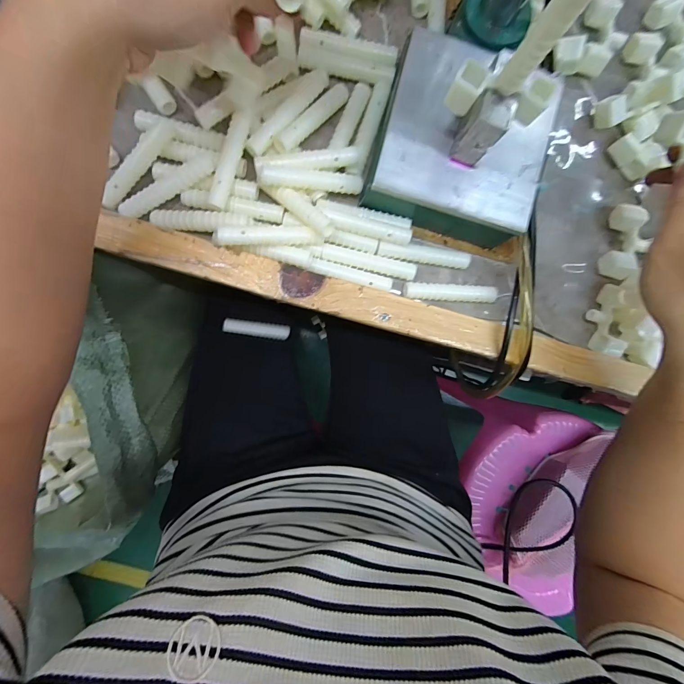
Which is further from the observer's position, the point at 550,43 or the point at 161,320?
the point at 161,320

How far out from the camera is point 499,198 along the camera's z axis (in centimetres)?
25.7

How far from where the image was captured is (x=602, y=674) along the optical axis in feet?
0.586

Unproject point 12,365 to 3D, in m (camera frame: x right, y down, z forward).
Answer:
(-0.177, 0.012, 0.183)

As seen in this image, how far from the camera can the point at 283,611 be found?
0.644ft

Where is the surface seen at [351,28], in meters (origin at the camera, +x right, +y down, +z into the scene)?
(0.007, -0.254, 0.276)

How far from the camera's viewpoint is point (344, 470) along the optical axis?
387mm

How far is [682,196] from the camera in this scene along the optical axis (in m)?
0.216

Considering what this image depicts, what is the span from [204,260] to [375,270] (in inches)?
5.36

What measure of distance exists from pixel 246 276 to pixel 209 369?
0.703 ft

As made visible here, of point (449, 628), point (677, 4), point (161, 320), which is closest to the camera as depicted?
point (449, 628)

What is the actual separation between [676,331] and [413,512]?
0.853 feet

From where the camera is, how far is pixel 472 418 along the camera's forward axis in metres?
0.663

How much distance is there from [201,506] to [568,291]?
1.392 feet

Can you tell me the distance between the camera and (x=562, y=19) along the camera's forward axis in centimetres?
16.3

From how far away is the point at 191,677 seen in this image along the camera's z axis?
157 mm

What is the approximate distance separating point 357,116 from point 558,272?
22.7 cm

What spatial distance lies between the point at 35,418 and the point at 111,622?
119 millimetres

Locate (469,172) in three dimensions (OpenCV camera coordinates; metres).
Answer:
(0.095, -0.127, 0.254)

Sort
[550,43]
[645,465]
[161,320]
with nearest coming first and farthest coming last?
[550,43], [645,465], [161,320]

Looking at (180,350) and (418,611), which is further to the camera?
(180,350)

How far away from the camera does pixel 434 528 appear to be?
0.336m

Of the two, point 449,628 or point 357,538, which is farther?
point 357,538
